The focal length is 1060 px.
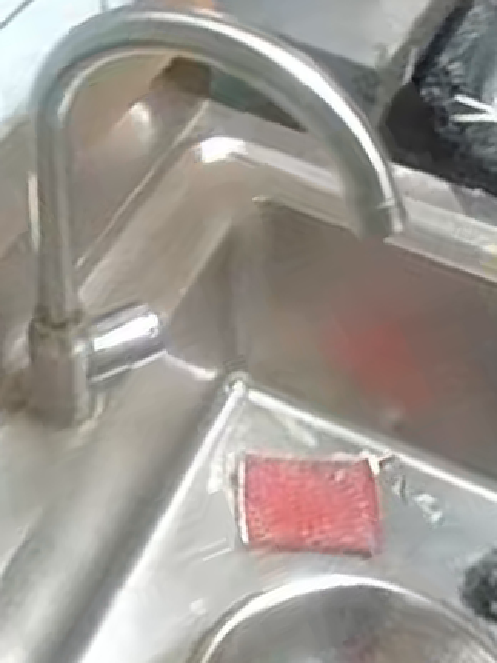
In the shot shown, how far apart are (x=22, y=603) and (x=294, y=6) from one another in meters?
0.540

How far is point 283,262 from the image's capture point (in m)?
0.922

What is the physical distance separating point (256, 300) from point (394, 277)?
0.126 m

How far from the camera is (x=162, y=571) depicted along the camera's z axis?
892mm

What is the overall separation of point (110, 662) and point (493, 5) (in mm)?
677

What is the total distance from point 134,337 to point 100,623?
0.943ft

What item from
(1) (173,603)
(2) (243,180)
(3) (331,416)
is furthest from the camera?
(3) (331,416)

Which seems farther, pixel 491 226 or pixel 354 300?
pixel 354 300

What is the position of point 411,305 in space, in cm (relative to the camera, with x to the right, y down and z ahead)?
(13.9, -2.4, 91.5)

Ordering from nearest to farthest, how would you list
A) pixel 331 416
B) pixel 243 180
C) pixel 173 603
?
pixel 243 180 → pixel 173 603 → pixel 331 416

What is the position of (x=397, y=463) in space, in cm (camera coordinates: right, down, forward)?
(13.1, 11.3, 97.1)

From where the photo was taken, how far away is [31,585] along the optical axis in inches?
31.12

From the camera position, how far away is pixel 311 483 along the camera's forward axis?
94.9 cm

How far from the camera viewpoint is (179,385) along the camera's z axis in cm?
97.8

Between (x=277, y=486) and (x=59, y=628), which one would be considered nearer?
(x=59, y=628)

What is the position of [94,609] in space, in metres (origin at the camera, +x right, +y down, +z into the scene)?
(-0.121, 0.213, 0.863)

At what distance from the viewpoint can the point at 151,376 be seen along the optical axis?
0.964 meters

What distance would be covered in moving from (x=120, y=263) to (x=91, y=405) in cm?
12.3

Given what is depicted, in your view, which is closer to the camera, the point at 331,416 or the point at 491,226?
the point at 491,226

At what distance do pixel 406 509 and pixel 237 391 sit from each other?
0.589ft

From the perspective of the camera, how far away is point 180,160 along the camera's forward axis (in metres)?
0.854

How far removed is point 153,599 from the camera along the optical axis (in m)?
0.883

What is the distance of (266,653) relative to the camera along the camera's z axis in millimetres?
830
